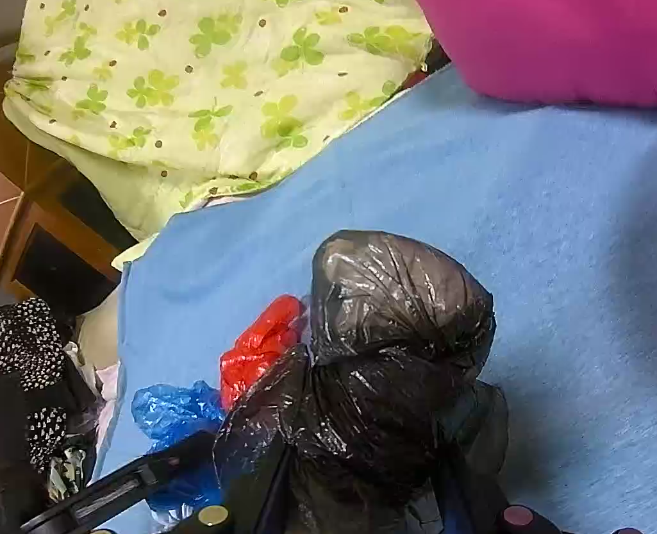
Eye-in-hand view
Query: Depth of the green clover-print quilt at (200, 44) from the viewer in centimeters?
Result: That's 77.8 cm.
Query: When you look at this photo, can you tell me which of the two, the blanket at (609, 268) or the red bag at (261, 346), is positioned farther away from the camera that took it?
Result: The red bag lies farther out.
Query: For this image, determine the depth of the point at (358, 450). Report lengths in centimeters.
Result: 9.1 cm or so.
Query: From the camera, how far is the knotted black plastic bag at (391, 333) in centimeters?
Result: Roughly 9.8 cm.
